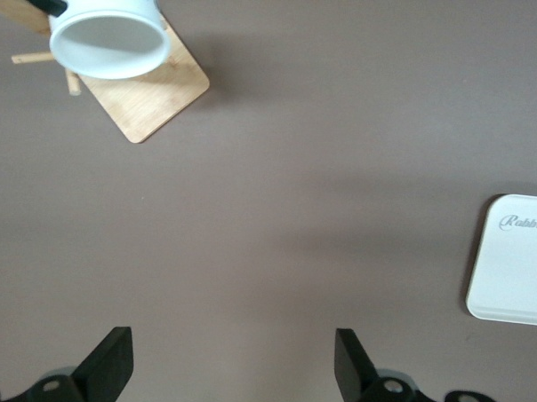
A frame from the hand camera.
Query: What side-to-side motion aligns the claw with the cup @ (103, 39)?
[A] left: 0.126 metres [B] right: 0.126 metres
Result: [A]
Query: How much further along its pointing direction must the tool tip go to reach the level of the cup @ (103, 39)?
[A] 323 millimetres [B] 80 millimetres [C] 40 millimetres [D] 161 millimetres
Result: [D]
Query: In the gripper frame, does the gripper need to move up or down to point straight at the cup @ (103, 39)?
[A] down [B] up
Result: [B]
